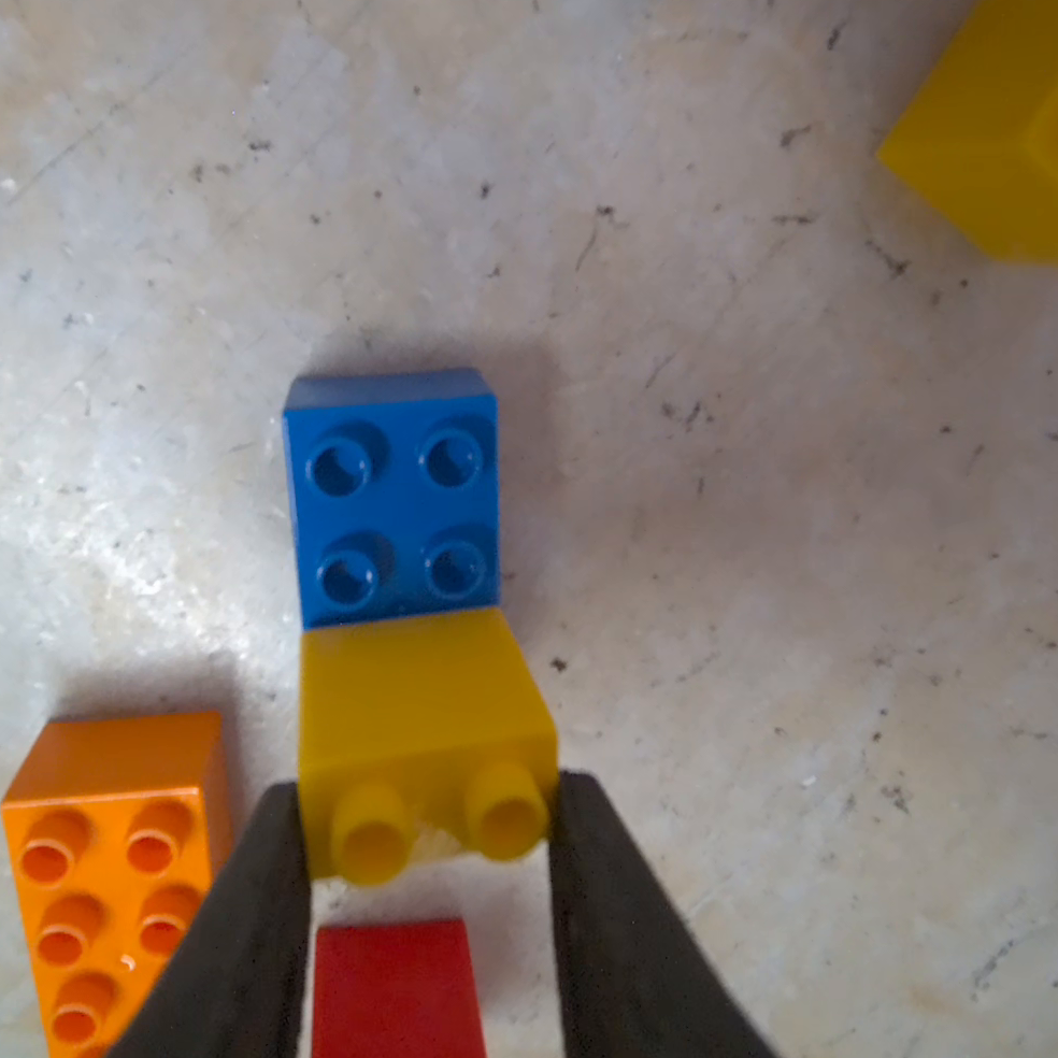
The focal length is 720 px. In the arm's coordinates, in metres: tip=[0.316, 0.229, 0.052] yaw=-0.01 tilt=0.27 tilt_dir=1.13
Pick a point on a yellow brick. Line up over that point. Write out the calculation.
Yellow brick: at (423, 699)
Going straight down, the gripper lands at: (427, 841)
Error right in the image ≈ 0.000 m
Error up in the image ≈ 0.018 m
Image right, in the arm's axes = (cos(yaw), sin(yaw)) = (cos(-0.01), sin(-0.01)) = (1.000, -0.010)
Image up, in the arm's axes = (-sin(yaw), cos(yaw)) = (0.010, 1.000)
Move = error right × image right + error up × image up = 0.000 × (1.000, -0.010) + 0.018 × (0.010, 1.000) = (0.000, 0.018) m
New position = tip + move = (0.316, 0.229) + (0.000, 0.018) = (0.316, 0.247) m
Distance to move = √(0.000² + 0.018²) = 0.018 m
Lined up already (within 0.02 m)? 0.018 < 0.02, so yes
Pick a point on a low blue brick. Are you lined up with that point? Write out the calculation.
Low blue brick: at (392, 500)
Going straight down, the gripper lands at: (427, 841)
Error right in the image ≈ -0.003 m
Error up in the image ≈ 0.037 m
Image right, in the arm's axes = (cos(yaw), sin(yaw)) = (cos(-0.01), sin(-0.01)) = (1.000, -0.010)
Image up, in the arm's axes = (-sin(yaw), cos(yaw)) = (0.010, 1.000)
Move = error right × image right + error up × image up = -0.003 × (1.000, -0.010) + 0.037 × (0.010, 1.000) = (-0.003, 0.037) m
New position = tip + move = (0.316, 0.229) + (-0.003, 0.037) = (0.313, 0.266) m
Distance to move = √((-0.003)² + 0.037²) = 0.037 m
Lined up (within 0.02 m)? 0.037 ≥ 0.02, so no
